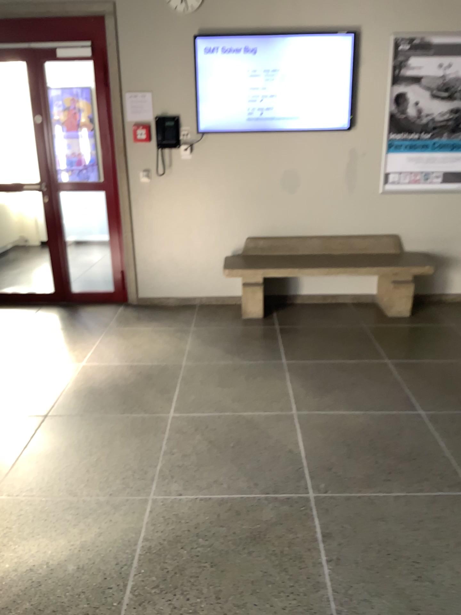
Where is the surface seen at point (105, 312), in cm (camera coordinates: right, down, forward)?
(-110, 6, 450)

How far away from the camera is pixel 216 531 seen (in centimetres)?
201

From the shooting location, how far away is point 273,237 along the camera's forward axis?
455cm

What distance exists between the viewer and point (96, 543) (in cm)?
197

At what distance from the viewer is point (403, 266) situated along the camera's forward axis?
4410mm

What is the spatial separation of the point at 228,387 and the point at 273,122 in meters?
2.28

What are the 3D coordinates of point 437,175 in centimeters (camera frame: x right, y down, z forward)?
(174, -110, 438)

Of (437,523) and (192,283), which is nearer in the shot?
(437,523)

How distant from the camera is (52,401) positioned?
9.89 ft

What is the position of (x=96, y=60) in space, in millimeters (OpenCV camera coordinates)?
(-1086, -1969, 4145)

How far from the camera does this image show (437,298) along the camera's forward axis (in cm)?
466

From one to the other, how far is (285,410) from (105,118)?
289 centimetres

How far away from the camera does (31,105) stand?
14.2 feet

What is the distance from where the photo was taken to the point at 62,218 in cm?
474

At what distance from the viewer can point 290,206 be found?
14.7 feet

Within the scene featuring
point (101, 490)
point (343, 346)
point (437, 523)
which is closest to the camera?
point (437, 523)

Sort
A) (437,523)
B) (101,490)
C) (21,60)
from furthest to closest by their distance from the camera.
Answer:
(21,60), (101,490), (437,523)

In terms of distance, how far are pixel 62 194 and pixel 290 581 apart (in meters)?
4.00

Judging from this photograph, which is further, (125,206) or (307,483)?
(125,206)

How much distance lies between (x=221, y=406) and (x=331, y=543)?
113 cm

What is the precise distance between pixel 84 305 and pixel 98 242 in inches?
24.2

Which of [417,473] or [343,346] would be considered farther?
[343,346]

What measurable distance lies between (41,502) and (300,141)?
11.0 ft
